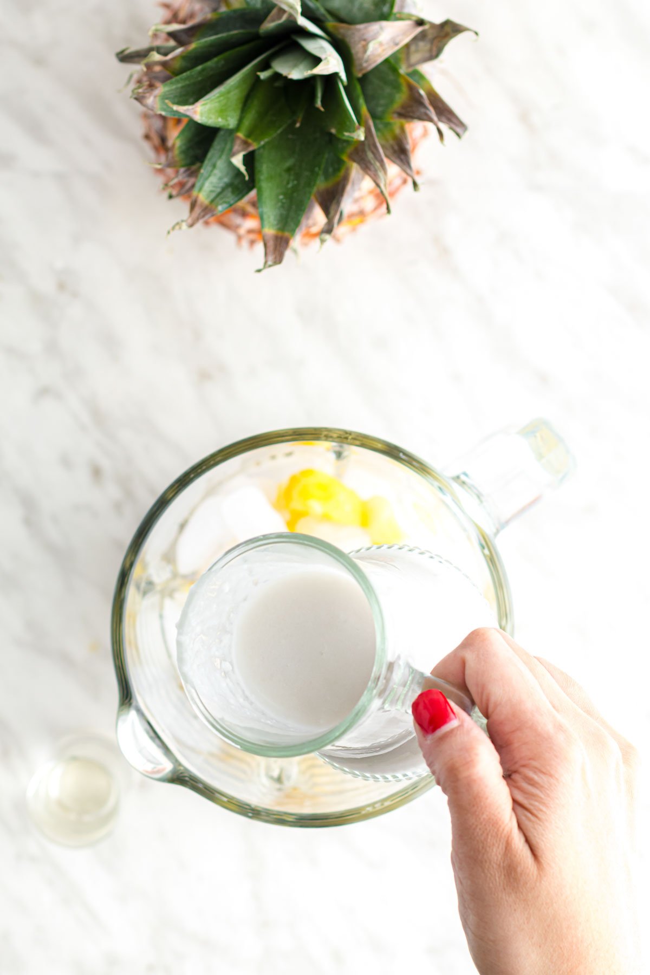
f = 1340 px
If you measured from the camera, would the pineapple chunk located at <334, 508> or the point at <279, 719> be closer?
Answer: The point at <279, 719> is in front.
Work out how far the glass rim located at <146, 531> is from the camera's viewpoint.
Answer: Roughly 18.9 inches.
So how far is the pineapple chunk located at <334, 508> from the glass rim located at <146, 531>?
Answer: Around 2.7 inches.
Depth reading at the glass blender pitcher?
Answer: About 19.2 inches from the camera.
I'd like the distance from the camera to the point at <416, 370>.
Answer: Somewhere near 21.0 inches.
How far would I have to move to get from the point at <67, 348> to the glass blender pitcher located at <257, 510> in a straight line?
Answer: 4.2 inches or so.
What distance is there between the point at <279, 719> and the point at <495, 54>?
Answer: I get 11.3 inches.
